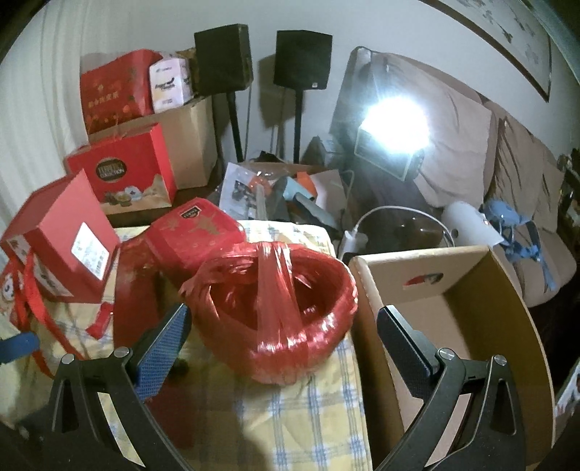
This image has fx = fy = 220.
Taking depth into account, the checked tablecloth at (297, 428) and the red woven basket at (276, 312) are 0.103 metres apart.
The camera sees the red woven basket at (276, 312) at a depth of 0.108 metres.
Going straight from point (224, 225) to point (197, 377) covers 0.129 metres.
By my estimate, the checked tablecloth at (297, 428) is 0.121 metres from the camera.
The distance from the camera to point (352, 396) comes out to 0.137 metres.
The range offset of point (411, 312) beyond point (197, 377) is 0.129 metres.
Seen from the camera, point (224, 225) lies at a depth of 0.183 metres.
The distance from the camera to point (357, 324) is 0.183 metres.
